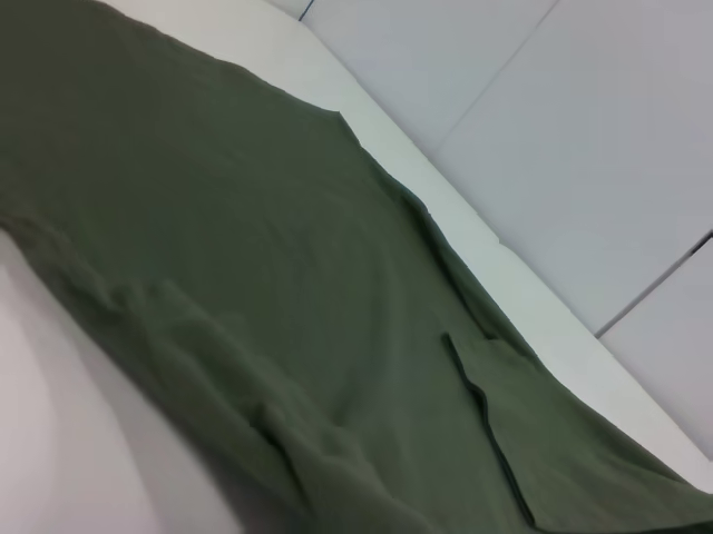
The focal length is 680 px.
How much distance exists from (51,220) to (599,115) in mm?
814

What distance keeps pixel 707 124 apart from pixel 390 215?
0.461 m

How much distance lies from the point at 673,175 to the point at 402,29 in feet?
1.673

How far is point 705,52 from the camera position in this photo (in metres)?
0.882

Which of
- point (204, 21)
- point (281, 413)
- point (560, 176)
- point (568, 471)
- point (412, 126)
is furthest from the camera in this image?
point (412, 126)

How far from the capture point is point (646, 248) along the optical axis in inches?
35.64

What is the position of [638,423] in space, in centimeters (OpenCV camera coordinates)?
(31.7, 16.6, 75.0)

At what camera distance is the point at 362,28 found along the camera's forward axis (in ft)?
3.943

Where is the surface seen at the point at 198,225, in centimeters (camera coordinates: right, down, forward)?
(-9.7, -3.0, 43.9)

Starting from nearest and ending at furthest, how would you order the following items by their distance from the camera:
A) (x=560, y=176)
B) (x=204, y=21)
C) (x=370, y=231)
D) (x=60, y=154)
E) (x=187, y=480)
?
(x=187, y=480), (x=60, y=154), (x=370, y=231), (x=204, y=21), (x=560, y=176)

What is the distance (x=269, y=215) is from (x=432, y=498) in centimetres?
24.5

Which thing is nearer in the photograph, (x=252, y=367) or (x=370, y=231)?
(x=252, y=367)

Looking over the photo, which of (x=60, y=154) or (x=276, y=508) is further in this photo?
(x=60, y=154)

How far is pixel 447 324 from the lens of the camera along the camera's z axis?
582mm

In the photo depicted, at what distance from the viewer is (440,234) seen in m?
0.721

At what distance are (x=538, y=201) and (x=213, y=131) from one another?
0.573m

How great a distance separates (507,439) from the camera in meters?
0.481

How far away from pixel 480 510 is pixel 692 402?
58.0 centimetres

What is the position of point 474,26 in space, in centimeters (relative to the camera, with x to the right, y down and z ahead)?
(19.8, -38.9, 108.0)

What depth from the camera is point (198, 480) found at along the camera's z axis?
28.1 cm

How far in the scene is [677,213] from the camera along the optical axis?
34.92 inches

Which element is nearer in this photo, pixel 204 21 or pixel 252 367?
pixel 252 367

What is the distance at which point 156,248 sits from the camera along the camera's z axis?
1.271 ft
